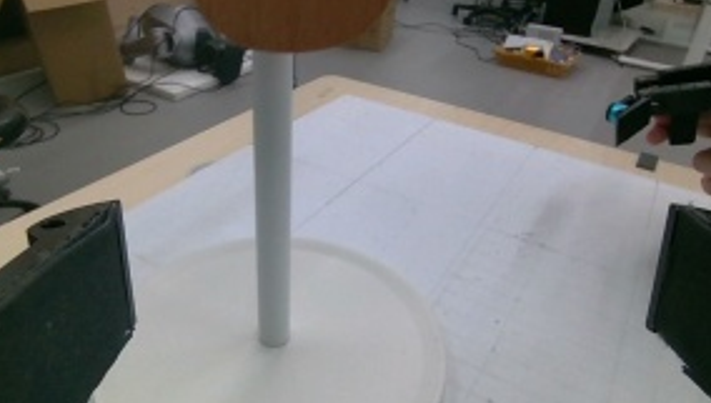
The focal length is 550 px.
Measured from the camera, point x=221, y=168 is 0.530 m away.
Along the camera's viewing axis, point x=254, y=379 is 0.304 m out.
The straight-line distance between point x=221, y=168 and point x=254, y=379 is 0.272 m.
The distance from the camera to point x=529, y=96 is 2.634 m.
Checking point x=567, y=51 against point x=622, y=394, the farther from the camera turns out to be point x=567, y=51.
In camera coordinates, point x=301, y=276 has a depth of 0.384 m.
